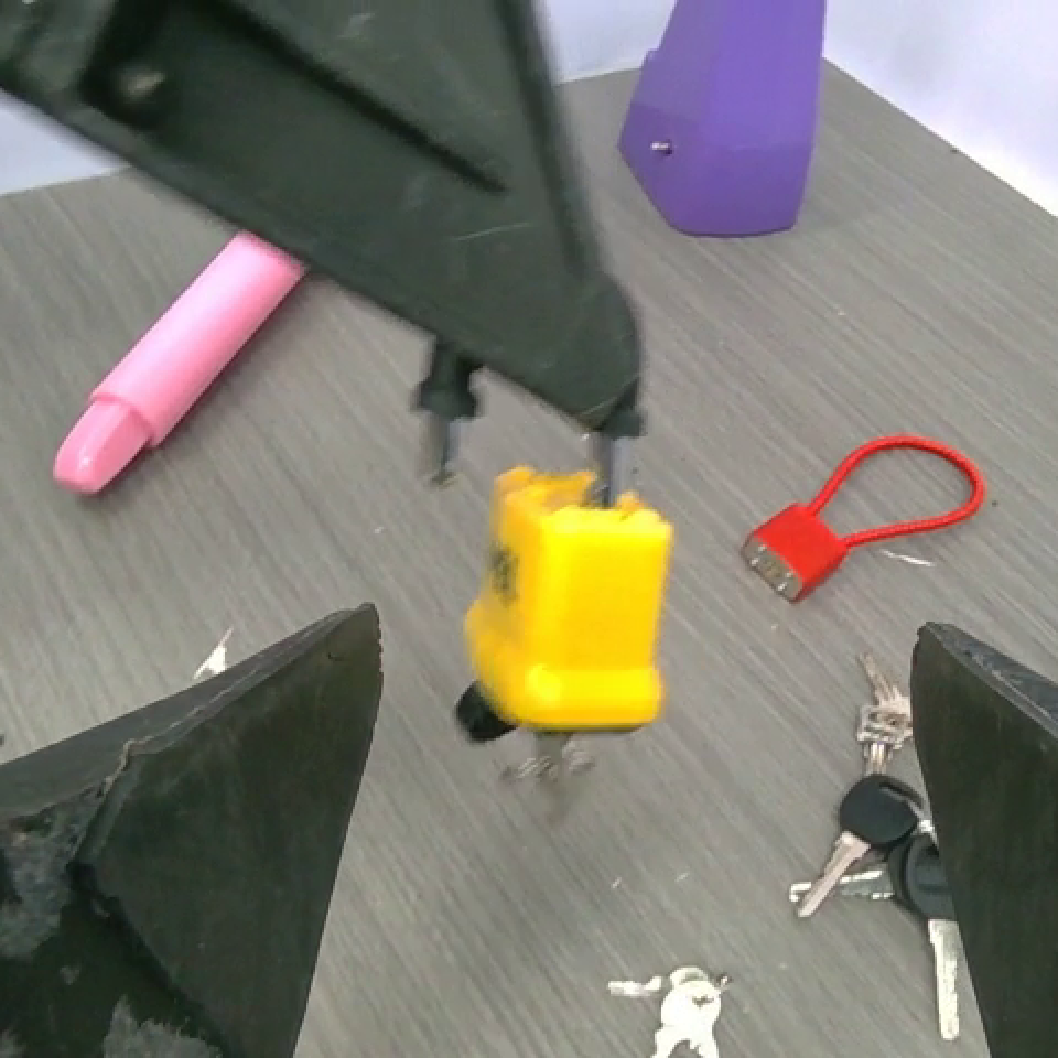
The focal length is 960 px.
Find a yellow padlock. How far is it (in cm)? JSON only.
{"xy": [567, 607], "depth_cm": 15.3}
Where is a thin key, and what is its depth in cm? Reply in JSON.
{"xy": [878, 814], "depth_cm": 34.2}
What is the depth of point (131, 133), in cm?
10.9
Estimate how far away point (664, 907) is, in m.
0.319
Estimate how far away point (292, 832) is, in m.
0.117
